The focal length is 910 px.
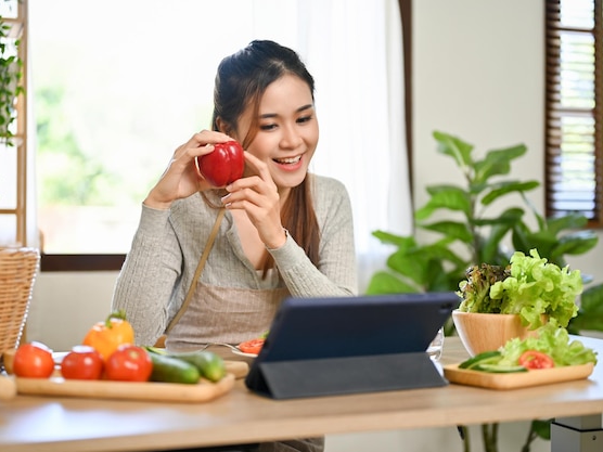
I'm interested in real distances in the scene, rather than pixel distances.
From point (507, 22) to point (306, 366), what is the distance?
3479mm

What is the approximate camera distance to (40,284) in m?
3.75

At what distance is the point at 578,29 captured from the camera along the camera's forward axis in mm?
4498

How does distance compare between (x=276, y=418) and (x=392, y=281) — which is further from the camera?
(x=392, y=281)

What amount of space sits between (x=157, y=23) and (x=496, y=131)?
178 cm

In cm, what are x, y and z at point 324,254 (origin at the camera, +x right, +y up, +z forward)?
(6, -7, 230)

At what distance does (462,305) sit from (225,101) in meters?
0.94

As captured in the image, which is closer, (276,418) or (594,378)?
(276,418)

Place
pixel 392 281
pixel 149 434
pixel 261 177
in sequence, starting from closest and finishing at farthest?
pixel 149 434 → pixel 261 177 → pixel 392 281

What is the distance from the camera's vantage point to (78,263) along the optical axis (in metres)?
3.82

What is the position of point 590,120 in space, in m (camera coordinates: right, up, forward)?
(1.45, 0.53, 4.55)

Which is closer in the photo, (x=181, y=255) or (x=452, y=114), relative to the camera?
(x=181, y=255)

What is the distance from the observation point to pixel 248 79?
2.29m

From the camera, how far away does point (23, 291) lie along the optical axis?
1.51 metres

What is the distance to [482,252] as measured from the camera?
3.99 meters

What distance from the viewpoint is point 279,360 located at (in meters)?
1.30

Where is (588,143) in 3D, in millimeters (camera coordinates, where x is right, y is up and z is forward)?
(1437, 413, 4549)

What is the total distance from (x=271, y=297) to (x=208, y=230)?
9.3 inches

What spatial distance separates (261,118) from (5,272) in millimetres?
945

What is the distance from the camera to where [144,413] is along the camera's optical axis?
1161 millimetres

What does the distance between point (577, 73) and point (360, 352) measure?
356 cm

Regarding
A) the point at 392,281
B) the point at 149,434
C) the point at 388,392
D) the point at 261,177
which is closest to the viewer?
the point at 149,434

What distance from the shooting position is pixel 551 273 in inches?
64.2
